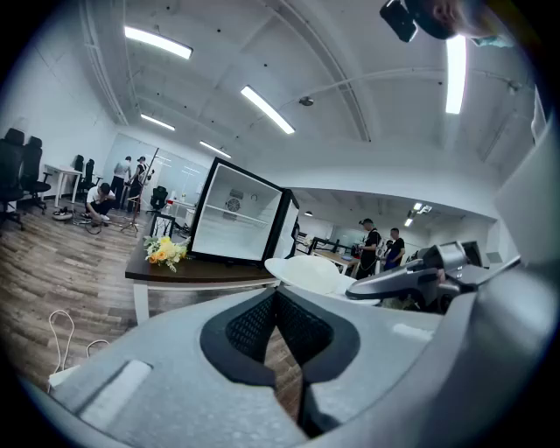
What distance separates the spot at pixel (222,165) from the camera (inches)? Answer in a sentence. The estimated depth of the spot at pixel (222,165) from the camera is 22.0 in.
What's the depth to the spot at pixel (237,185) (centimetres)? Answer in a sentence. Measured from the camera, the spot at pixel (237,185) is 80.6 cm away.
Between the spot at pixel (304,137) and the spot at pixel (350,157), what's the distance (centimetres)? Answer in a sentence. The estimated distance from the spot at pixel (350,157) to the spot at pixel (304,137) is 144.1 cm.
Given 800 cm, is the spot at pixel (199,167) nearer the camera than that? Yep.
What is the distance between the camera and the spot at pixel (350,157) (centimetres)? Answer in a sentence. The spot at pixel (350,157) appears at a camera distance of 277.5 cm.
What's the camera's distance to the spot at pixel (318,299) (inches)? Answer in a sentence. Measured from the camera, the spot at pixel (318,299) is 3.3 in away.
